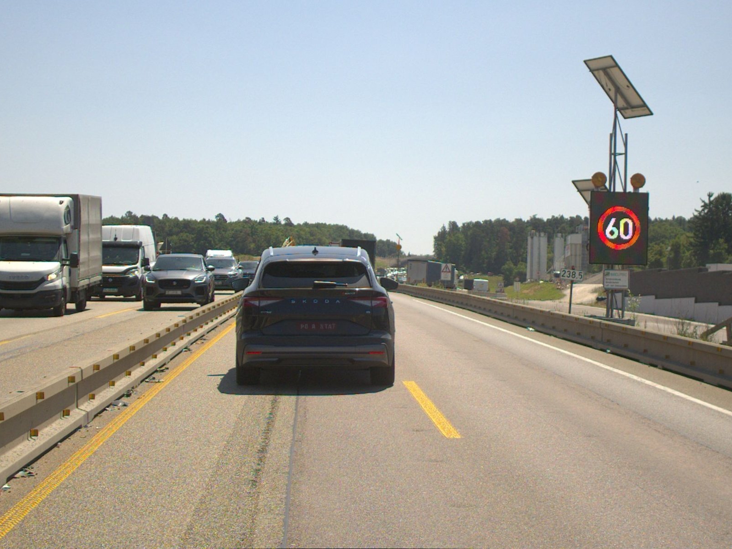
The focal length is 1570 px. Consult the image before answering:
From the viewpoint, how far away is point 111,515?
9.04 metres

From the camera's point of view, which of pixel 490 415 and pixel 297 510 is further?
pixel 490 415

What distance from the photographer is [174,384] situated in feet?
58.7

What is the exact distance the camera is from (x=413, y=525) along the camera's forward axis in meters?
8.74

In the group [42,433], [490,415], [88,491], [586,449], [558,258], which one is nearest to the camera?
[88,491]

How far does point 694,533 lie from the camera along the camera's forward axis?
860cm

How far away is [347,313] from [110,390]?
282cm

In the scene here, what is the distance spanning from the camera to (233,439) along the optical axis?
1273 cm

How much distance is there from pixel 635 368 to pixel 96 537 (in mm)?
14287

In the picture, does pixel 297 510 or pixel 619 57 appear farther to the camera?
pixel 619 57

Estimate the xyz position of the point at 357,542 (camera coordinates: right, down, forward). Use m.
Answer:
(-0.04, 1.40, 8.24)

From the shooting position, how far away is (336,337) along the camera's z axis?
1654 cm

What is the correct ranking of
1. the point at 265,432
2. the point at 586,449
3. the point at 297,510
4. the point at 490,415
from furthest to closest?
the point at 490,415
the point at 265,432
the point at 586,449
the point at 297,510

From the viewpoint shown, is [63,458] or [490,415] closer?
[63,458]

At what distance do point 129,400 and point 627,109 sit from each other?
2291cm

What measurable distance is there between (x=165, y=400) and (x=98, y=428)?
251 cm

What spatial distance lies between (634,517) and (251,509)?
7.33 feet

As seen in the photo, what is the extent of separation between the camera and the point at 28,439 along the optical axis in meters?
10.8

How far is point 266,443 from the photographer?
12.4m

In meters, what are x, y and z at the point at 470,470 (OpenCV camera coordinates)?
(0.72, 1.36, 10.91)

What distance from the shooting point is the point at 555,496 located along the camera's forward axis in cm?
982

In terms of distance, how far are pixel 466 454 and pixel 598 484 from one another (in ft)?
5.45

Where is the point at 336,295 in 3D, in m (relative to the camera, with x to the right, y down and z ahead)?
(-0.31, 0.22, 16.59)
